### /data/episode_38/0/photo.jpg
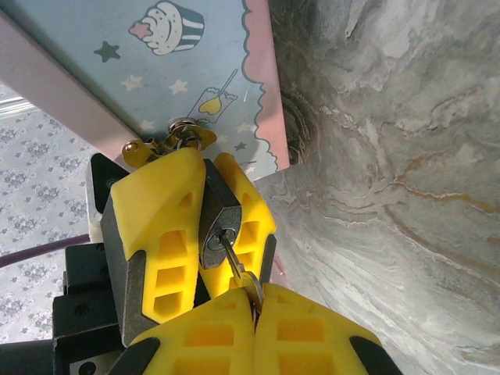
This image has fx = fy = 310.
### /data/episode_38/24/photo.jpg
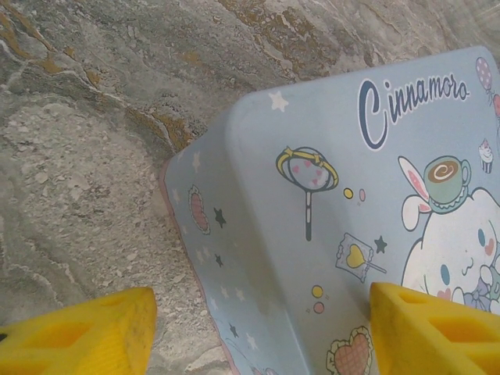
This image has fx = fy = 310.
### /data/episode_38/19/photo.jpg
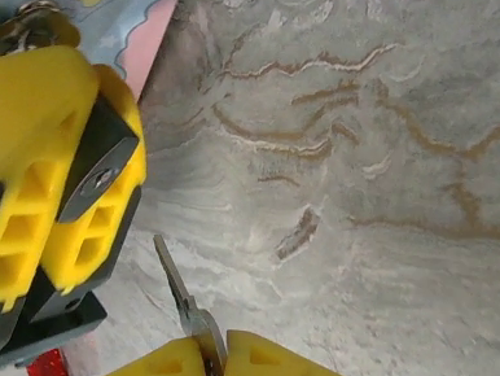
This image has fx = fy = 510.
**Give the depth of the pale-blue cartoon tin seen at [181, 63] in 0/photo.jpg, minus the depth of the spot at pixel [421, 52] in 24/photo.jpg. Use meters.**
-0.175 metres

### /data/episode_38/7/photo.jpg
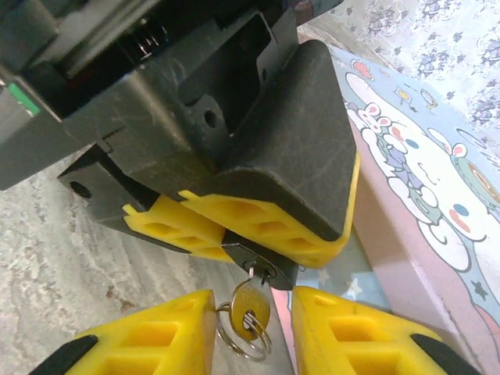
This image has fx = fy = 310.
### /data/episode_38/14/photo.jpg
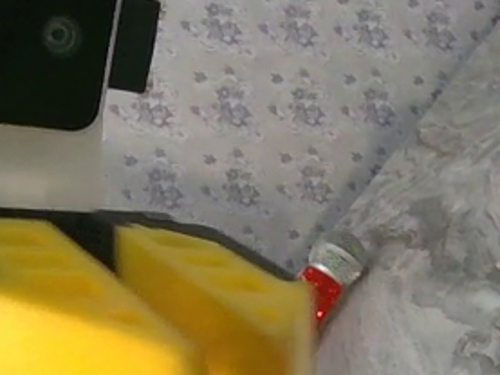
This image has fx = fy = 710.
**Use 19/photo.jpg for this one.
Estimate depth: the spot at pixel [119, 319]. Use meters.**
About 0.310 metres

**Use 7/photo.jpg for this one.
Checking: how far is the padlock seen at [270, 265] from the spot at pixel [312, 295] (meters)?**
About 0.015 metres

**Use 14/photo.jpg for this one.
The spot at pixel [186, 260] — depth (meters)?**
About 0.128 metres

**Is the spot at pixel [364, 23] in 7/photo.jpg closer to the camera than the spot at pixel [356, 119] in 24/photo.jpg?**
No

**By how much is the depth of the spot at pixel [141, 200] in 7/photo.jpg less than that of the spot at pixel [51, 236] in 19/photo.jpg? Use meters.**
0.067 metres

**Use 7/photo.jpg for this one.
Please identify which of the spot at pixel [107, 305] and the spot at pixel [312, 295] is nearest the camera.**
The spot at pixel [312, 295]

